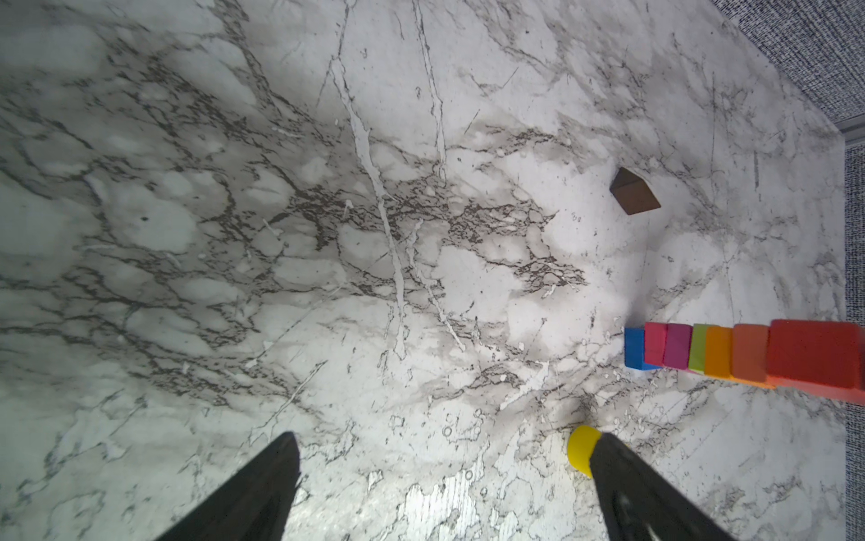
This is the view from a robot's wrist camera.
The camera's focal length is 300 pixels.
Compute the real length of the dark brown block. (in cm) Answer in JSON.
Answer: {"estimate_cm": 3.7}
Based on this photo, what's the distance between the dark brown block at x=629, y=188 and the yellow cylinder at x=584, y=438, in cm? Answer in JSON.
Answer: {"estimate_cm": 18.0}
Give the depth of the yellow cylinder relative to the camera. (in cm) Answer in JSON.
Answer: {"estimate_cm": 21.4}
